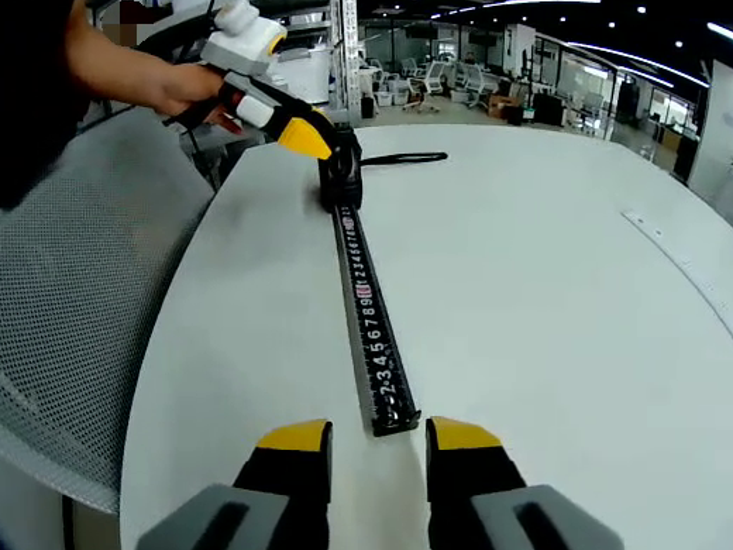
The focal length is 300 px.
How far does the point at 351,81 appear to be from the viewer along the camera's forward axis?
3.014 feet

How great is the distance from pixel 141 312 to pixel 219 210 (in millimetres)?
177

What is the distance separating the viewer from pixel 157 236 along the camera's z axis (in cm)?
28.7

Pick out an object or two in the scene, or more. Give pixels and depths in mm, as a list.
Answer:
- case (339, 174): 299 mm

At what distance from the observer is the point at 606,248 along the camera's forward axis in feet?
0.839

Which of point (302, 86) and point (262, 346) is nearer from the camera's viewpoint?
point (262, 346)

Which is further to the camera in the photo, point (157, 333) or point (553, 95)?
point (553, 95)

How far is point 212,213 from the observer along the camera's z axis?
0.356 meters

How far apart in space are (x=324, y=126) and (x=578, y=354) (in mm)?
314

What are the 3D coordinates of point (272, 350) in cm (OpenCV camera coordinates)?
(-6.5, 5.2, 19.4)

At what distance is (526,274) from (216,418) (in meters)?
0.263

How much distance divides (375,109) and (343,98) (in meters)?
3.812

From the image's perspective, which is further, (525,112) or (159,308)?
(525,112)

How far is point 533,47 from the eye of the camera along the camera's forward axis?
398.5cm

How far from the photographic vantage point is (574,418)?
0.444 ft

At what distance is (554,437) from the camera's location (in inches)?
5.09

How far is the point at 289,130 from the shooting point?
23.6cm

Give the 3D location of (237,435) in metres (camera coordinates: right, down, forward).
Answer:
(-0.078, 0.094, 0.147)
